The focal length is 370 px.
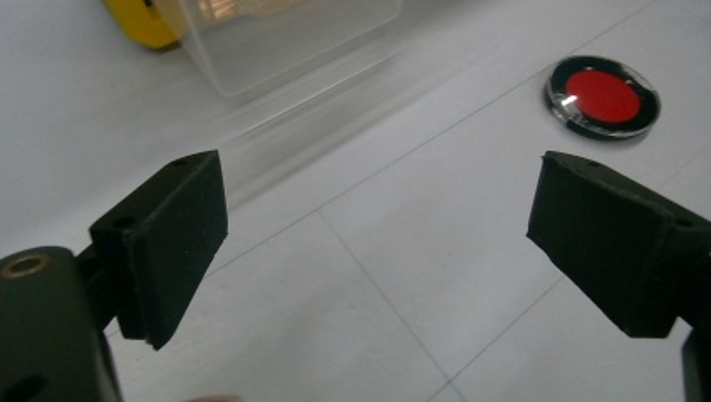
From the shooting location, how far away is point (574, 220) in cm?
8.2

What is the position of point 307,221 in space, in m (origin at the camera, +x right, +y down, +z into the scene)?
(-0.022, 0.010, 0.170)

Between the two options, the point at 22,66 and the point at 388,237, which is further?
the point at 22,66

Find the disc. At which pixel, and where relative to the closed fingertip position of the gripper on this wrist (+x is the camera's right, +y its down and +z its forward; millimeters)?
(602, 96), offset (138, -56, 101)

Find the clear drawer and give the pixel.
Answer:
(285, 39)

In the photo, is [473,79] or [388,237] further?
[473,79]

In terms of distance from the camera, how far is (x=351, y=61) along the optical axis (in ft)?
0.740

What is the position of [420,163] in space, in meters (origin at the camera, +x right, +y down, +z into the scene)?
(0.033, -0.020, 0.189)

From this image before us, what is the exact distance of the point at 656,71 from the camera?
0.760ft

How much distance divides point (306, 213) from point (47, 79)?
17.8 cm

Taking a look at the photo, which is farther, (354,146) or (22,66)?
(22,66)

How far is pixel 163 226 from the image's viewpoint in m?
0.069

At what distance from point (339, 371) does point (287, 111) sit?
13.6cm

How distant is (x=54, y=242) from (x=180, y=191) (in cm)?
13.2

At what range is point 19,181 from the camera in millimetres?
177

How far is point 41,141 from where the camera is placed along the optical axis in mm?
189

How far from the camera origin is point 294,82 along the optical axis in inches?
8.47

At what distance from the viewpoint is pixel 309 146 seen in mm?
192

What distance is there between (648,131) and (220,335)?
0.248 meters
